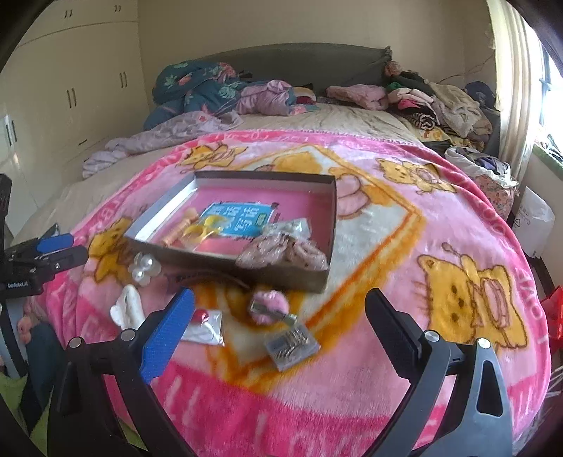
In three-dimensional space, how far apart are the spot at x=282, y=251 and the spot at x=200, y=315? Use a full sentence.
As the crow flies, the spot at x=282, y=251 to the spot at x=200, y=315 is 0.110 m.
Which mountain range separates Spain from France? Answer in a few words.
The Pyrenees
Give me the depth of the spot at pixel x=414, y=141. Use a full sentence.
The range from the camera to the spot at pixel x=414, y=141 is 0.739 m.
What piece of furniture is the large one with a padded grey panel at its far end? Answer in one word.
Bed
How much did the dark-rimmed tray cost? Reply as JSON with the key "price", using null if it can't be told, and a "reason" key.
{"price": null, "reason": "The photo doesn't show what the tray cost."}
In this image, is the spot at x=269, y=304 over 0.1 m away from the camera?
yep
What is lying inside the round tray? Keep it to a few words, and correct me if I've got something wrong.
The tray is rectangular, holding assorted small items.
